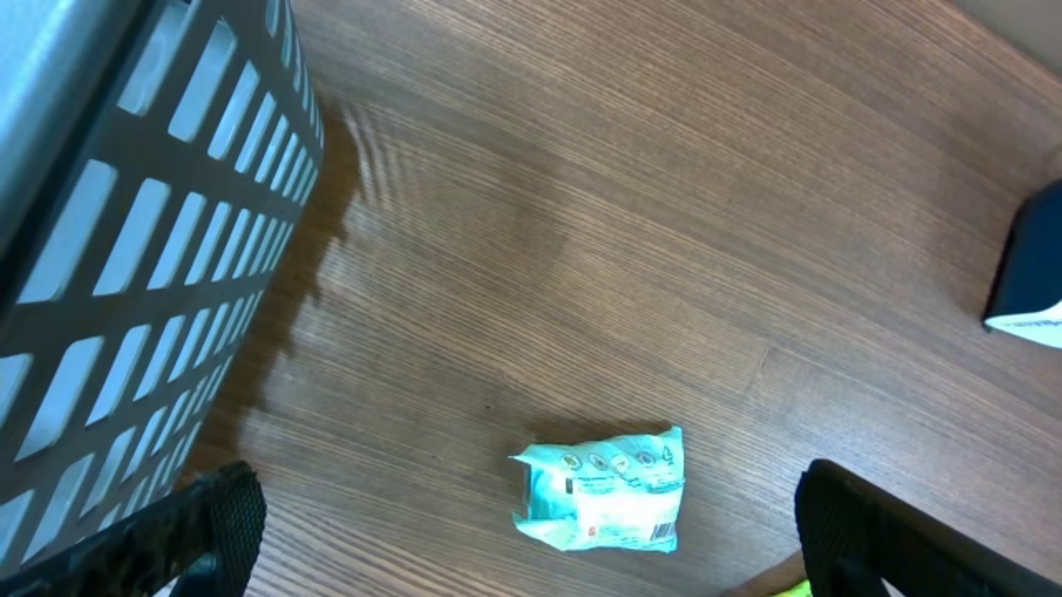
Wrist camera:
Prompt: how wide is the teal packet, more than 0.04 meters?
A: No B: Yes
Response: B

Prompt: Roughly how long would you say the teal packet is?
A: 0.287 meters B: 0.166 meters C: 0.097 meters D: 0.494 meters
Response: C

Prompt: distance from camera to the teal packet?
A: 0.311 meters B: 0.621 meters
Response: A

